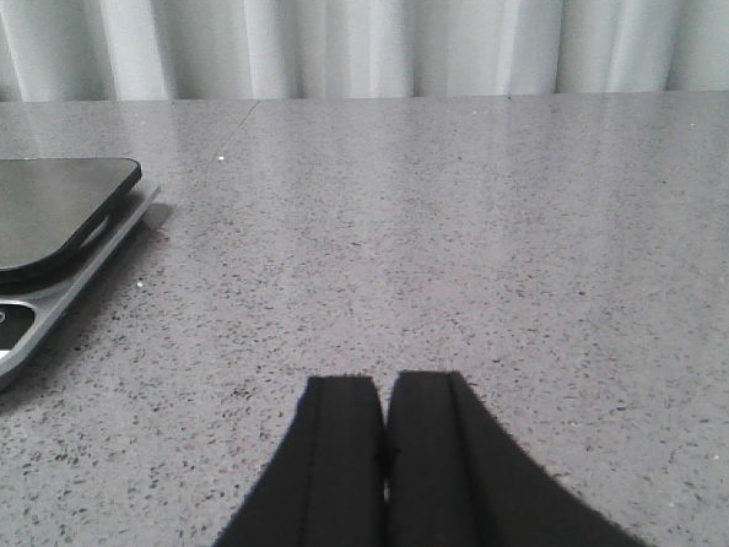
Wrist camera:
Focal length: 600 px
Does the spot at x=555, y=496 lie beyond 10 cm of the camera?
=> No
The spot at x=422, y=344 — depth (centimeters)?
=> 26.8 cm
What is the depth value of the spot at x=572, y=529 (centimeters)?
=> 6.7 cm
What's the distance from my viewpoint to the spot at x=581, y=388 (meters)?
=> 0.241 m
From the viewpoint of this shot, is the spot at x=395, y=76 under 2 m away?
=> Yes
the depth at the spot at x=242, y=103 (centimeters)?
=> 66.2 cm
